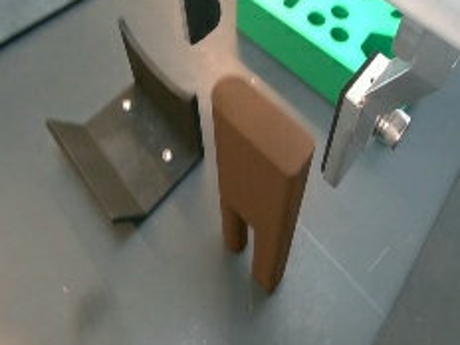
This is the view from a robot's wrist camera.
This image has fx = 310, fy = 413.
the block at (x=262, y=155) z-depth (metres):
0.16
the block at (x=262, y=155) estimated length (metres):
0.14
